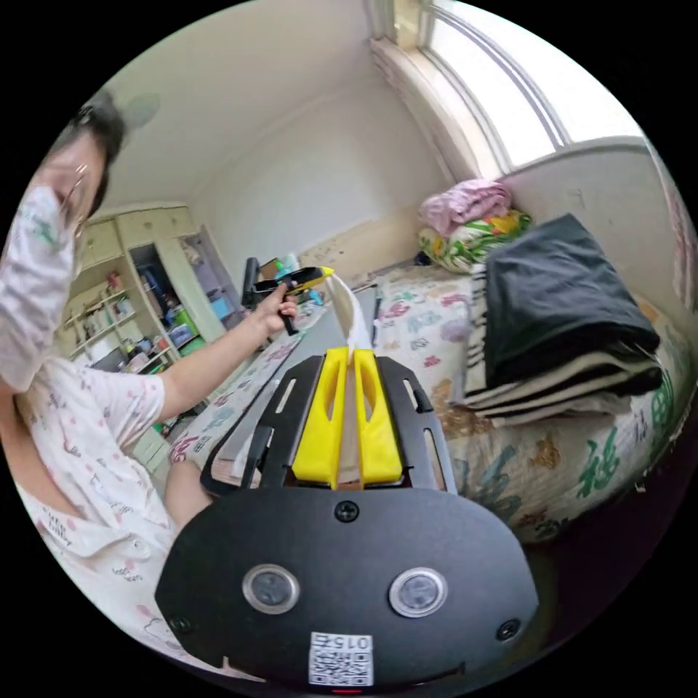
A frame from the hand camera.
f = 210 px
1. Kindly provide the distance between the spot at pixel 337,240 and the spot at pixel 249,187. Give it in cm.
188.8
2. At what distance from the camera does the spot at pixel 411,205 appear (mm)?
2297
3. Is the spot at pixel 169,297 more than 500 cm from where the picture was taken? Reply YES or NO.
NO.
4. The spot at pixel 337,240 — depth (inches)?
107.9
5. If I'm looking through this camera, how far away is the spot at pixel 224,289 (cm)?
359.2
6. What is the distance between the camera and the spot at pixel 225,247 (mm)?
3148
